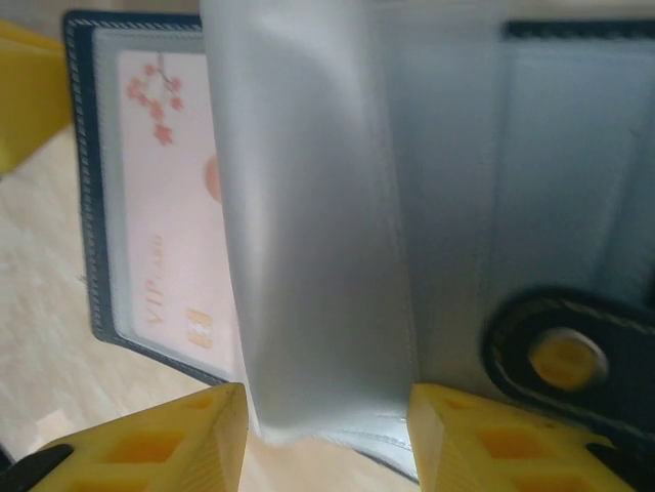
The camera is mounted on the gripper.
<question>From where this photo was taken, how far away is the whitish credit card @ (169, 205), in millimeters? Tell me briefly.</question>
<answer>The whitish credit card @ (169, 205) appears at a camera distance of 114 mm.</answer>
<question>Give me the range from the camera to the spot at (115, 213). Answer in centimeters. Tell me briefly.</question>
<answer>From where the picture was taken, the spot at (115, 213) is about 12.5 cm away.</answer>
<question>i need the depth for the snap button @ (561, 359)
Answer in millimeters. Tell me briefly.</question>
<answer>From where the picture was taken, the snap button @ (561, 359) is about 70 mm away.</answer>
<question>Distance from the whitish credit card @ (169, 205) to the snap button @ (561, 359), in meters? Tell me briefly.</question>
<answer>The distance of the snap button @ (561, 359) from the whitish credit card @ (169, 205) is about 0.101 m.</answer>
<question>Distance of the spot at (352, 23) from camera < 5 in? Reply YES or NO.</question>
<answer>YES</answer>
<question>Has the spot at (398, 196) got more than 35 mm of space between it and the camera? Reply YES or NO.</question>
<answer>YES</answer>
